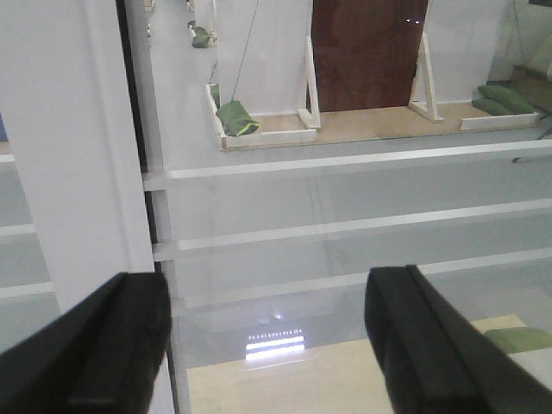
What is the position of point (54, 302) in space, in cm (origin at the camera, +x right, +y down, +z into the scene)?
(-17.8, 9.4, 35.9)

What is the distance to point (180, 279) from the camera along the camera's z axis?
36.7 centimetres

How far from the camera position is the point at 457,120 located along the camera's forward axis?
37.9cm

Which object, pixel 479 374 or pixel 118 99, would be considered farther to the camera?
pixel 118 99

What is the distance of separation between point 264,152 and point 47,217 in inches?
6.80

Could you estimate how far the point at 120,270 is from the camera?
35.2 centimetres

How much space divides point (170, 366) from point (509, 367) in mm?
420

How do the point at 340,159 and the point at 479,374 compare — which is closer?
the point at 479,374

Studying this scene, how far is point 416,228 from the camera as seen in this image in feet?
1.313

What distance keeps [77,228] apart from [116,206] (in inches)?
1.35

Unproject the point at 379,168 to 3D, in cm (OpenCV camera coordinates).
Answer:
(9.5, -1.8, 35.9)

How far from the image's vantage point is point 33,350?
0.076 m

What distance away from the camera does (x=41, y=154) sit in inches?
11.68

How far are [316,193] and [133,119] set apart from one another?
0.158m

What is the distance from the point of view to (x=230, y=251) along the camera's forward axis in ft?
1.248

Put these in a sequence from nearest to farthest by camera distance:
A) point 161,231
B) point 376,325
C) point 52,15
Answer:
point 376,325 < point 52,15 < point 161,231

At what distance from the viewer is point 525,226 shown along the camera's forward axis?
425 mm

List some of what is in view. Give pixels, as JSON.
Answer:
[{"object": "brown board", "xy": [366, 52]}]
